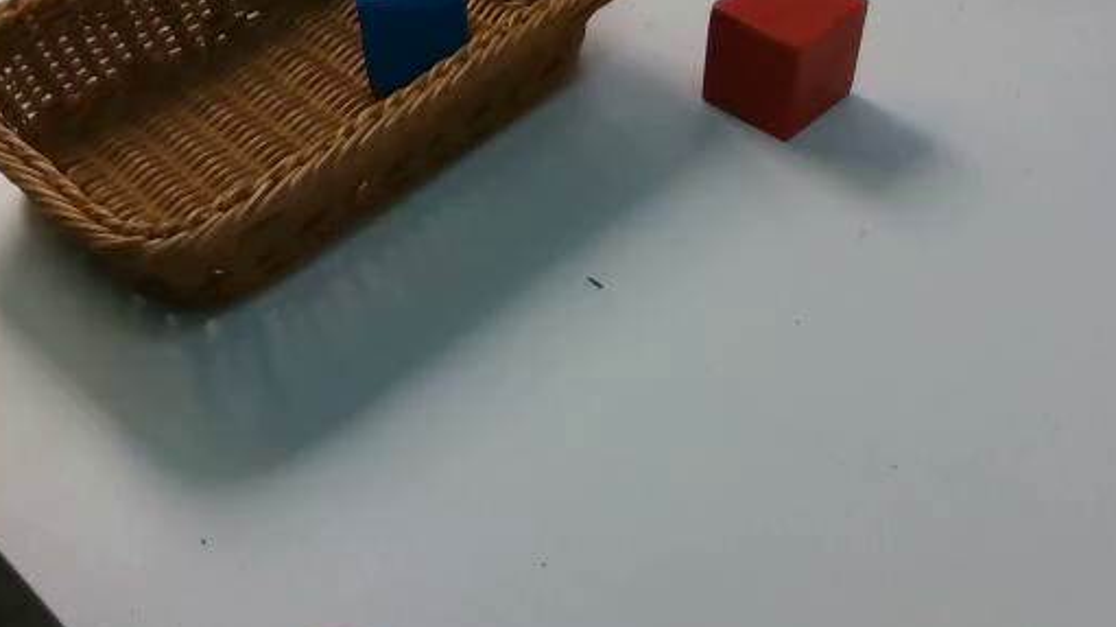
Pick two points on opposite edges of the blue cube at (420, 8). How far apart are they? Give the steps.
True size ≈ 4.9 cm
Opposite edges: (358, 17), (466, 2)
Size in pixels = √((466 − 358)² + (17 − 2)²) = 109 px
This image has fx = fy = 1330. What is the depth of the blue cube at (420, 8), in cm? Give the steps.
Distance from the camera = focal length × true size / size in pixels = 1330 × 4.9 / 109 = 59.8 cm
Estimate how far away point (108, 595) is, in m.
0.467
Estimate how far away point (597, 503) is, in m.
0.477
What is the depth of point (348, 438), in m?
0.507
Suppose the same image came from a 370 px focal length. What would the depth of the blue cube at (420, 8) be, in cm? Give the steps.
Distance from the camera = focal length × true size / size in pixels = 370 × 4.9 / 109 = 16.6 cm
